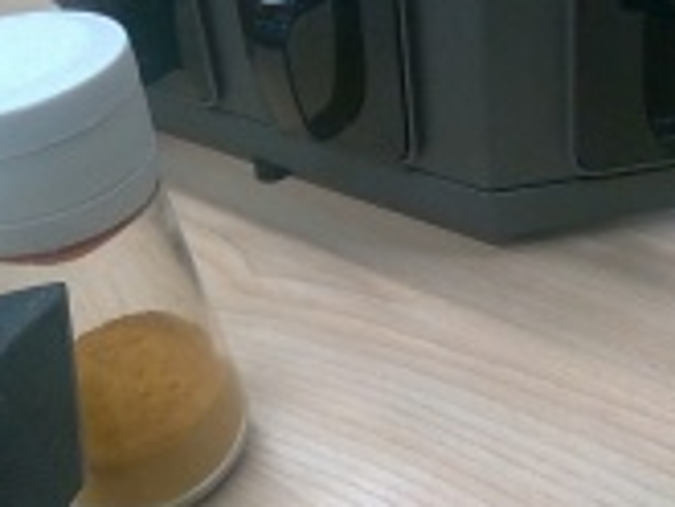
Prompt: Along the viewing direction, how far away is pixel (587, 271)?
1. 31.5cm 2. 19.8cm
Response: 1

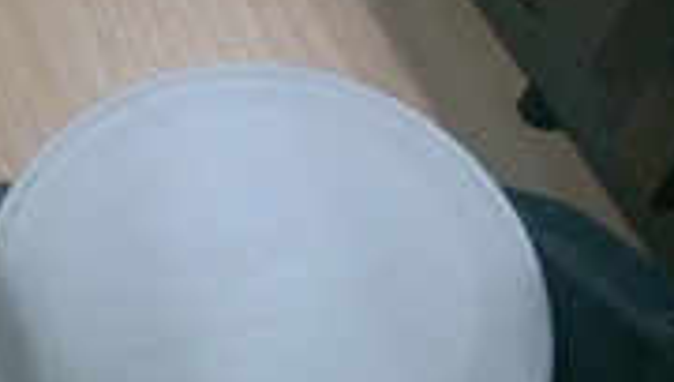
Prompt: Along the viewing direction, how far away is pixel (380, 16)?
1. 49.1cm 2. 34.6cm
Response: 2

